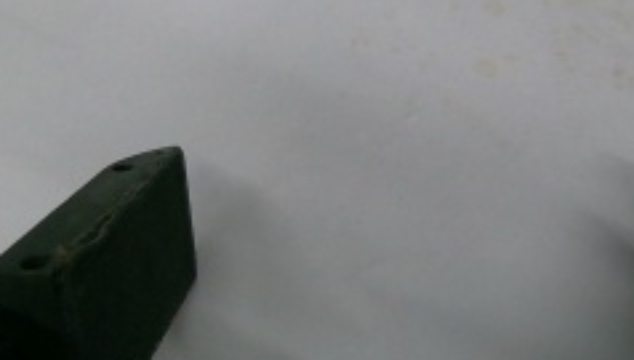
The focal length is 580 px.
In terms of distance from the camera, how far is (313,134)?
0.113 meters

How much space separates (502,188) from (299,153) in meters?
0.039

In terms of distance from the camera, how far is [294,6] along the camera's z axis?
127 millimetres

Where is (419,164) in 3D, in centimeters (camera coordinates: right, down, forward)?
(2.0, -0.3, 10.9)

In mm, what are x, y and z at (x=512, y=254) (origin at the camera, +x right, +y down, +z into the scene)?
(35, 13, 100)

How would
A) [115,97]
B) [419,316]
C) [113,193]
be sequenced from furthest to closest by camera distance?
[115,97] → [419,316] → [113,193]

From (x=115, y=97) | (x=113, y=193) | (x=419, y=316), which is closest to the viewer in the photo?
(x=113, y=193)

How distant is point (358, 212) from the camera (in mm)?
106

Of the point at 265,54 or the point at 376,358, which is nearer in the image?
the point at 376,358

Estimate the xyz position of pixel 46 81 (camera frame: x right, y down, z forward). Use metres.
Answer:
(-0.055, -0.020, 0.123)

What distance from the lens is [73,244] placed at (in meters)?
0.065

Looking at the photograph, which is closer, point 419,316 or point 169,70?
point 419,316

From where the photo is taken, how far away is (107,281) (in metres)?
0.068

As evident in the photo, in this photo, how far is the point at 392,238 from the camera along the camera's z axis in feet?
0.338

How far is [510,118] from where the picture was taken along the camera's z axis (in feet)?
0.366

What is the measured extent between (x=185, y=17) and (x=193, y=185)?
0.041 metres

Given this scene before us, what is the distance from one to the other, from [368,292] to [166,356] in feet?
0.113

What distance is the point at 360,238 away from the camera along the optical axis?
0.339 ft

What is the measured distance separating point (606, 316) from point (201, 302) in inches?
2.69

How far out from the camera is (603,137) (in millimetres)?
108
